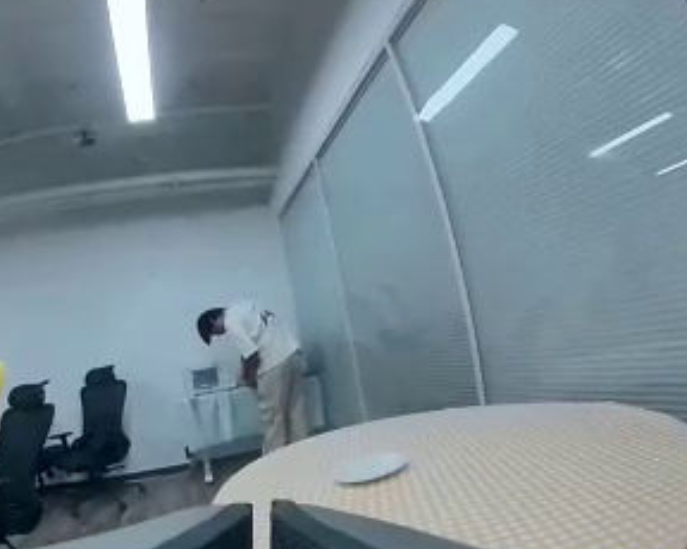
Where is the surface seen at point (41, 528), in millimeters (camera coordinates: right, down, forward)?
(-1980, 1706, 1524)

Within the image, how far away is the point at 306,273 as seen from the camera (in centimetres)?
298.2

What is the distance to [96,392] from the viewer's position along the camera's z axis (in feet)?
7.89

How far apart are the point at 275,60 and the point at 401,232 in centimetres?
226.6

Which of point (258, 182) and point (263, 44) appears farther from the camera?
point (258, 182)

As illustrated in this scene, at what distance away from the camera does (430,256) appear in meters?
1.64

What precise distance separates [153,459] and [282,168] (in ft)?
9.38

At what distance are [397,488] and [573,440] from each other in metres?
0.39

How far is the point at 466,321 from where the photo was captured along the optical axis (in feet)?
4.78

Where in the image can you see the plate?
[373,466]

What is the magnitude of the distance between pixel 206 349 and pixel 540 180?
2.83 m

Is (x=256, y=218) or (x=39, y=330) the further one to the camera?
(x=256, y=218)

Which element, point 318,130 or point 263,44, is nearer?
point 318,130

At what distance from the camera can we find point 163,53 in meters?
2.58

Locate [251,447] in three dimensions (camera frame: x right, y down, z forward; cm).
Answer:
(-69.7, 137.7, 259.6)

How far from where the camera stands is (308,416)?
280.8 centimetres

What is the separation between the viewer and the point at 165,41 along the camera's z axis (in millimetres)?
2490

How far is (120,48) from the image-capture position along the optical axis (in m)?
1.64
